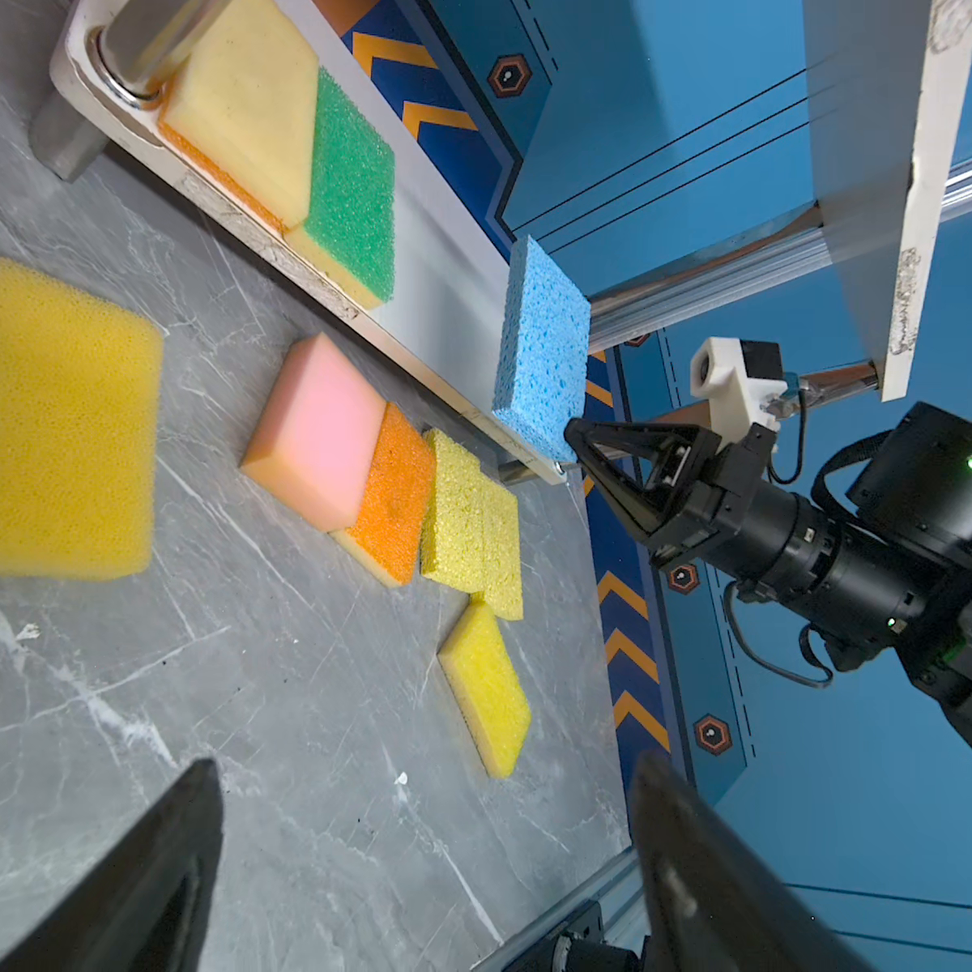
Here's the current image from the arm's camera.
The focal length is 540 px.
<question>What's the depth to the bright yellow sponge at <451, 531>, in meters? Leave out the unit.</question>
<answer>0.46</answer>
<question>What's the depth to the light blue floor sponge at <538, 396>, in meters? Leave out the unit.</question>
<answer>0.33</answer>
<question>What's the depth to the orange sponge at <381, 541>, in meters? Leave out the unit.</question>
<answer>0.37</answer>
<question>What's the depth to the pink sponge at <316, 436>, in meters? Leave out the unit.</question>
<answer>0.33</answer>
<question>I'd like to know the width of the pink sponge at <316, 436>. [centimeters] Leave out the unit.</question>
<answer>8</answer>
